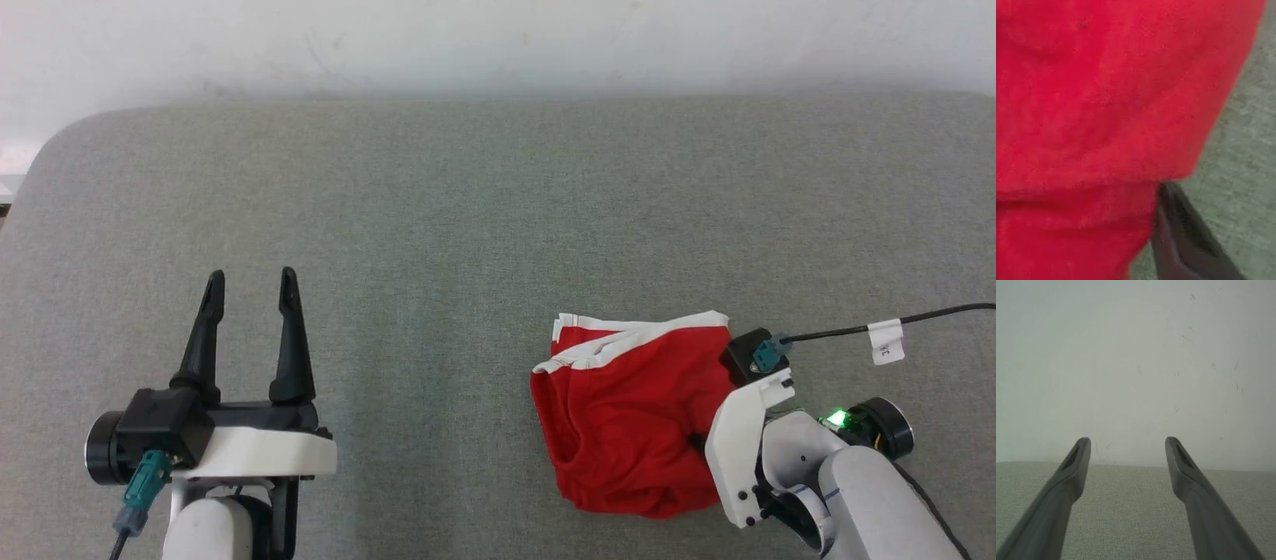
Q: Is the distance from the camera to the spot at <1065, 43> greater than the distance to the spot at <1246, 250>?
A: no
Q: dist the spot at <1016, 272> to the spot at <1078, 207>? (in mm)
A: My estimate is 18mm.
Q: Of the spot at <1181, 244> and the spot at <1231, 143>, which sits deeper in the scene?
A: The spot at <1231, 143> is more distant.
